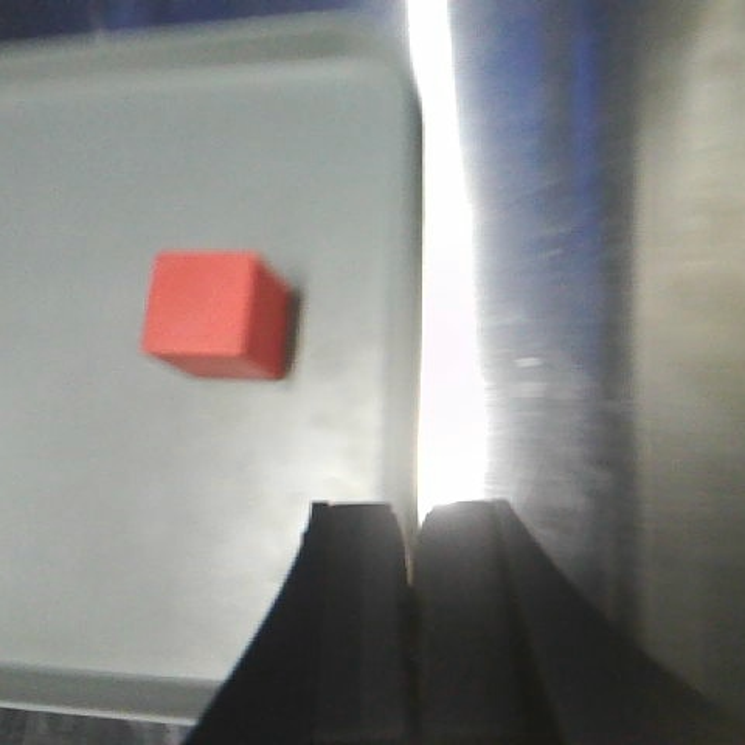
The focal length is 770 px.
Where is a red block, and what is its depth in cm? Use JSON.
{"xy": [216, 315], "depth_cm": 25.2}
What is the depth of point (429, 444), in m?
0.267
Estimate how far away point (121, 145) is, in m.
0.339
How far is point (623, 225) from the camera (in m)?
0.279
